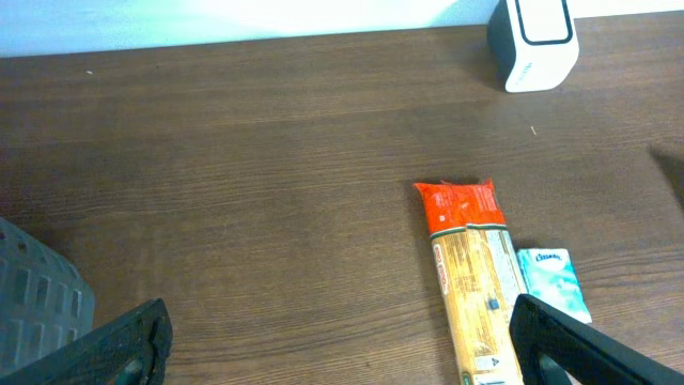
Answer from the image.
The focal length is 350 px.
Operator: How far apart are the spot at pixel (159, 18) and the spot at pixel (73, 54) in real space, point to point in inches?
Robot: 5.2 in.
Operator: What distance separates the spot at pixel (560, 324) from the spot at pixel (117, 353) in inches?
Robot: 3.8 in.
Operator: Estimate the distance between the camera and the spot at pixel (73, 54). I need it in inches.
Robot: 18.3 in.
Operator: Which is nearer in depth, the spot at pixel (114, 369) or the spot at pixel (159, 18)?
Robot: The spot at pixel (114, 369).
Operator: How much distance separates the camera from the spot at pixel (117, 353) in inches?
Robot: 2.9 in.
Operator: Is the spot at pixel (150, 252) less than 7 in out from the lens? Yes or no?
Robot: No.
